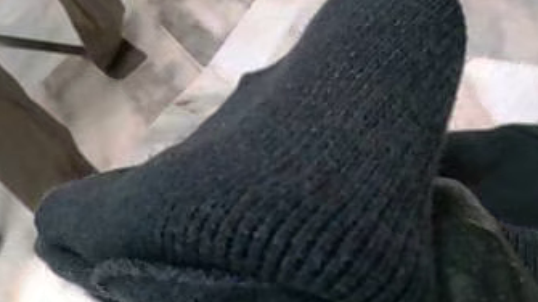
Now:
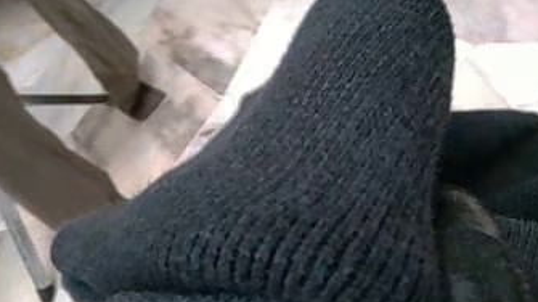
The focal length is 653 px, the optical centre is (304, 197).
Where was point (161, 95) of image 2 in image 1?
[142, 56]
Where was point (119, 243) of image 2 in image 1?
on the gripper
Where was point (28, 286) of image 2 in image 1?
out of view
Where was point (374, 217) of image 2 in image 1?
on the gripper
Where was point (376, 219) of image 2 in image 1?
on the gripper
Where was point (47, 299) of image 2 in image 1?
out of view
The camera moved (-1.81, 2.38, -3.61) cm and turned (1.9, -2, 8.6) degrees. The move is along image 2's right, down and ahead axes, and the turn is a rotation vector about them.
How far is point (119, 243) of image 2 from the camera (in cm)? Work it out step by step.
Match in image 1: it moves with the camera, so can't triangulate
Depth ≈ 6.7 cm
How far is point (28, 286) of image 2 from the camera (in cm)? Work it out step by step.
Match in image 1: out of view, so can't triangulate
Depth ≈ 122.2 cm
